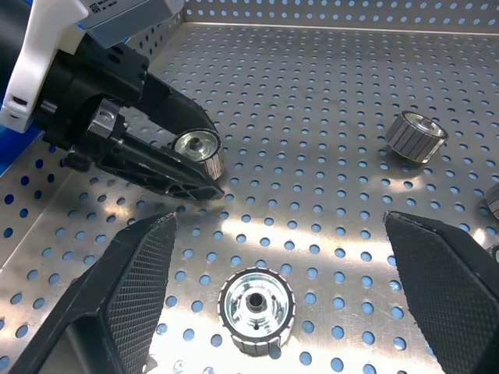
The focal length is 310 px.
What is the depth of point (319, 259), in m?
0.192
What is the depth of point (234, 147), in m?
0.259
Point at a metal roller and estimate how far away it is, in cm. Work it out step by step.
Pixel: (415, 136)
Edge pixels: (394, 123), (436, 151)
Span in the image = √((436 − 394)² + (151 − 123)²) = 50 px
True span ≈ 3.6 cm
Depth = focal length × true span ÷ span in the image = 310 × 3.6 ÷ 50 = 22.3 cm
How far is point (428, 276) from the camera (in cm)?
7.8
